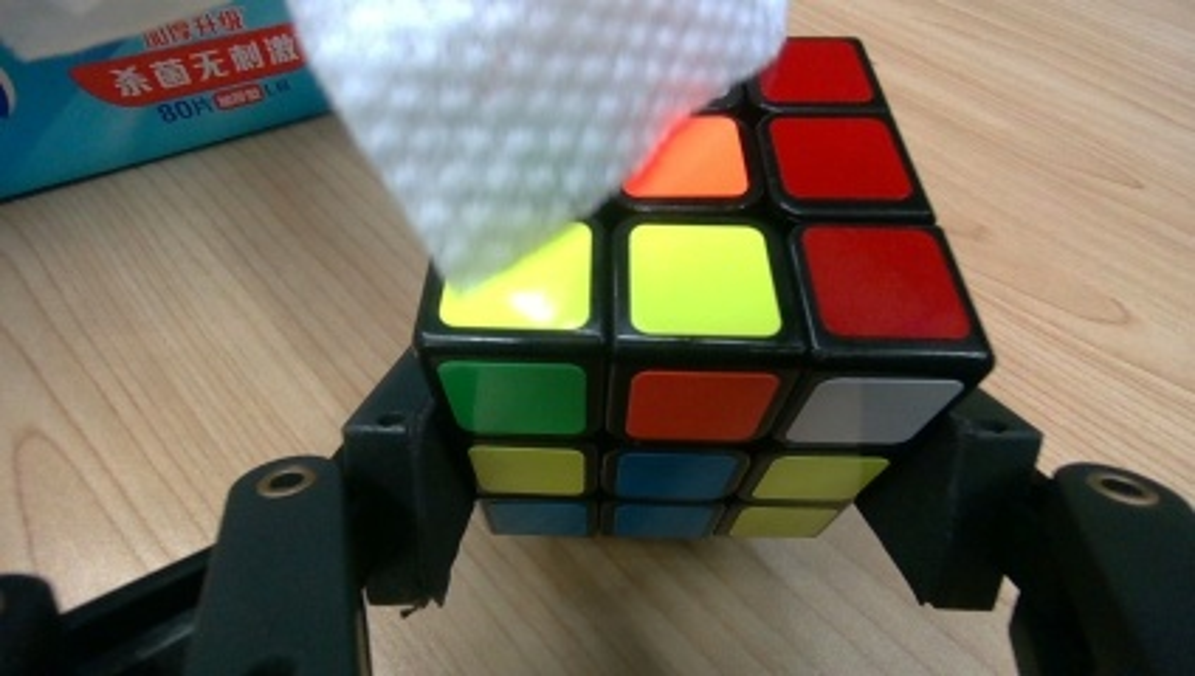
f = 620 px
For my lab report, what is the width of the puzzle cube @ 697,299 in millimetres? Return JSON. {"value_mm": 61}
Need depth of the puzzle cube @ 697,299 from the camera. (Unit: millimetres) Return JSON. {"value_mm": 55}
